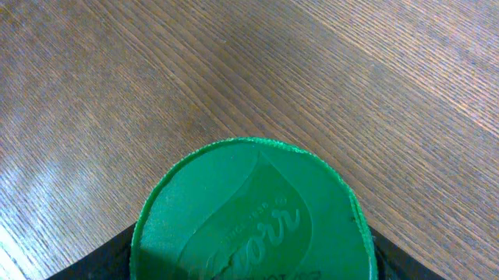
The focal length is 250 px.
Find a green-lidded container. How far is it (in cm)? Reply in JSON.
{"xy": [252, 216], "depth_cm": 6.8}
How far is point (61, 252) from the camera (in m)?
0.153
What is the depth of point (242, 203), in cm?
6.9
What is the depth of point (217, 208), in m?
0.070
